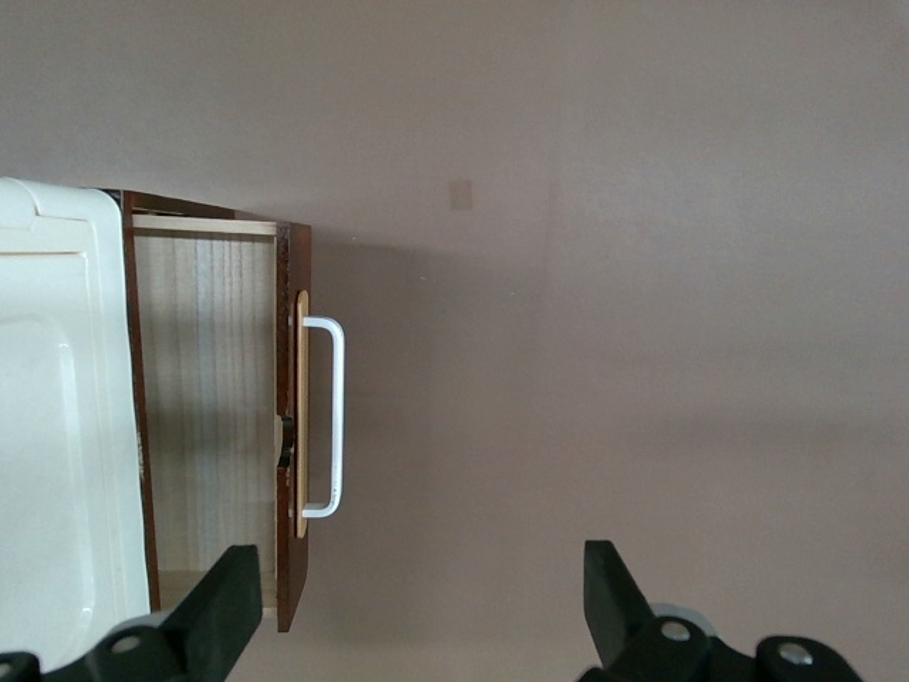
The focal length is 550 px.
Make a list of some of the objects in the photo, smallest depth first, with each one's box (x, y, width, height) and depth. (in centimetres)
white plastic tray: [0, 179, 149, 490]; 32.2 cm
brown wooden drawer: [111, 192, 200, 439]; 43.9 cm

